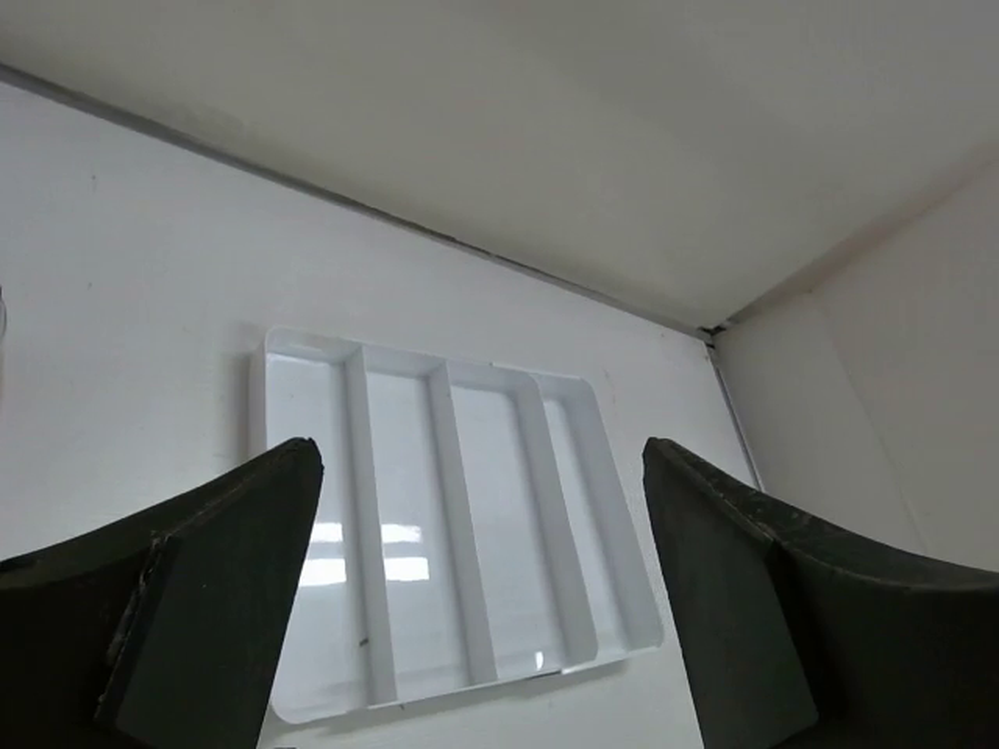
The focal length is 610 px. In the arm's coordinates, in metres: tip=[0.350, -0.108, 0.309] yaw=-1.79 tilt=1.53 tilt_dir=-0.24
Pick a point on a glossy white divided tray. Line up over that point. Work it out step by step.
Glossy white divided tray: pixel (473, 560)
Going straight down, the gripper lands at: (178, 664)
Error right in the picture ≈ 0.189 m
Error up in the picture ≈ 0.098 m
Picture right, in the arm's axes = (cos(yaw), sin(yaw)) = (cos(-1.79), sin(-1.79)) = (-0.217, -0.976)
Picture up, in the arm's axes = (-sin(yaw), cos(yaw)) = (0.976, -0.217)
Move = error right × picture right + error up × picture up = 0.189 × (-0.217, -0.976) + 0.098 × (0.976, -0.217) = (0.055, -0.206) m
Goal = tip + move = (0.350, -0.108) + (0.055, -0.206) = (0.405, -0.314) m
Length of the move = √(0.055² + (-0.206)²) = 0.213 m
Lined up before the move (within 0.02 m)? 0.213 ≥ 0.02, so no
